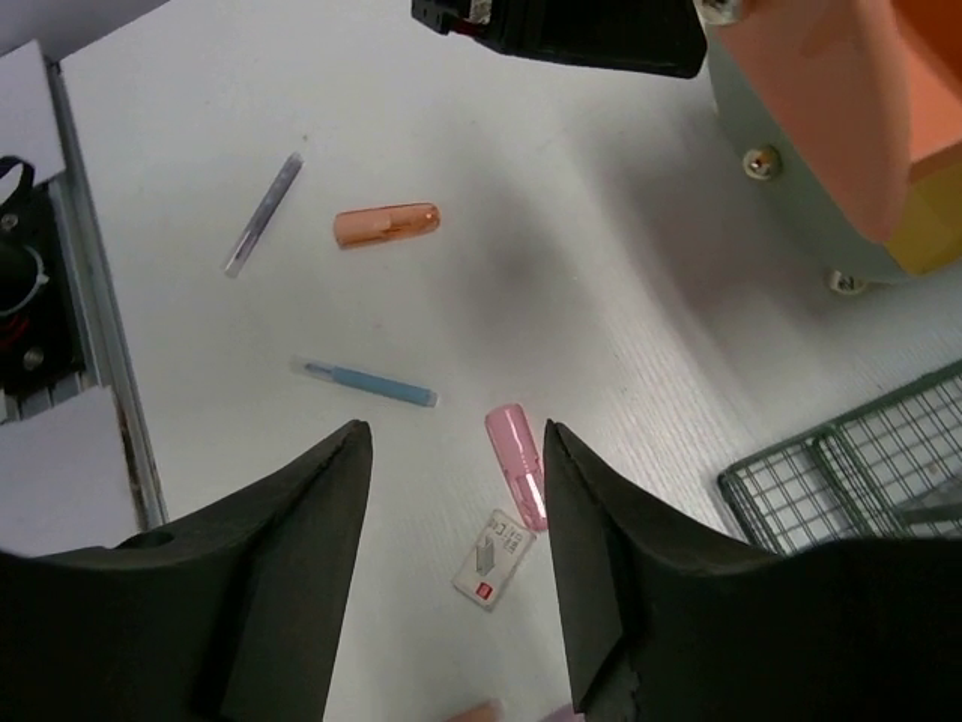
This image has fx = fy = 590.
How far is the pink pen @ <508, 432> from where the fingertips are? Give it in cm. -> 25.1 centimetres
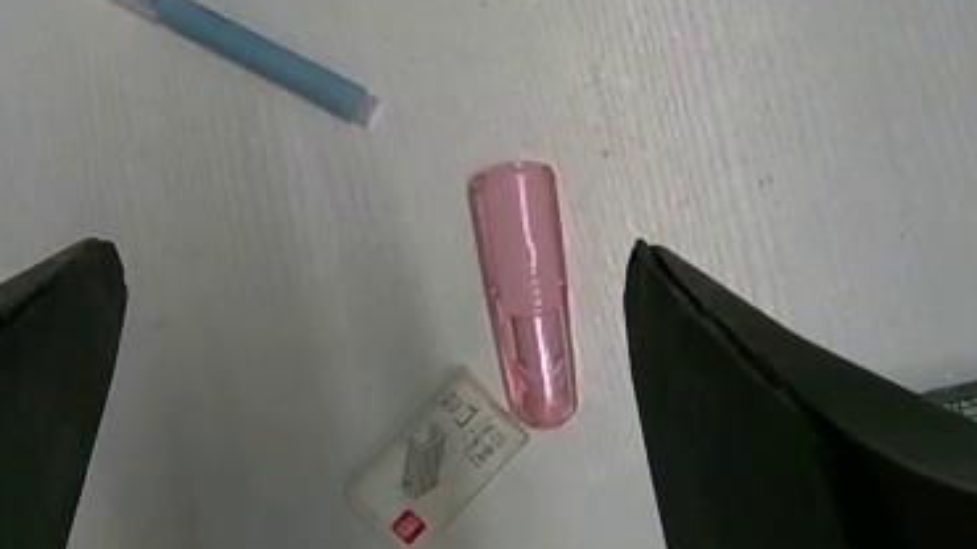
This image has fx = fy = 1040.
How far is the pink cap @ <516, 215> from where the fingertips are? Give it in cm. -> 18.9 centimetres
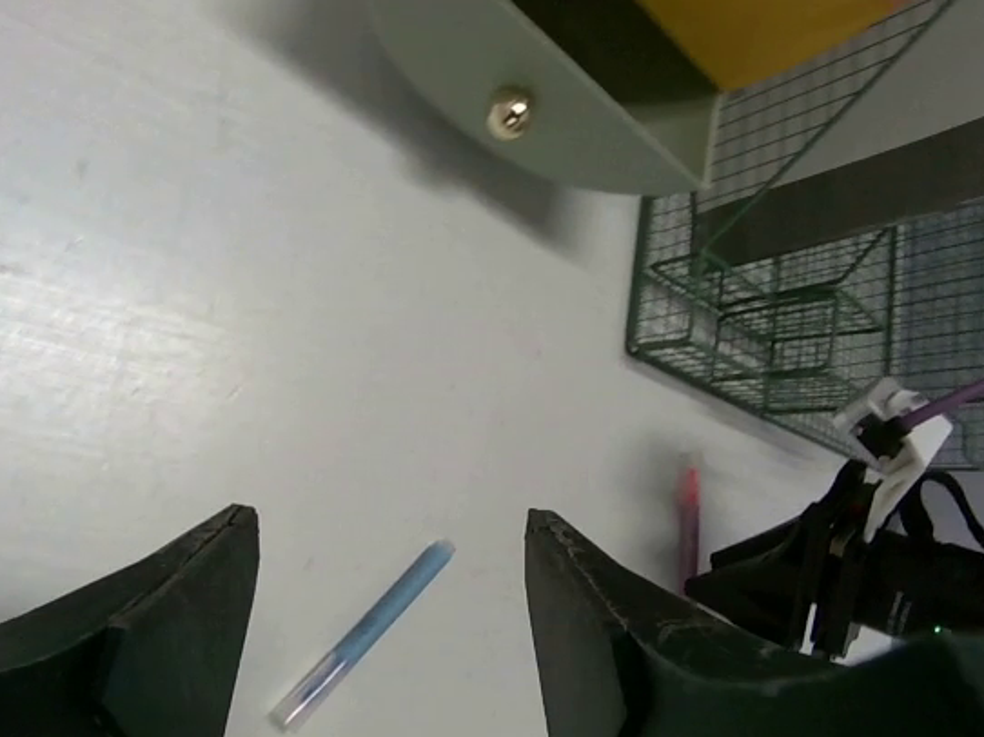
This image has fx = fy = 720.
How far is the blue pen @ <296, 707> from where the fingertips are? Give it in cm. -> 20.5 centimetres
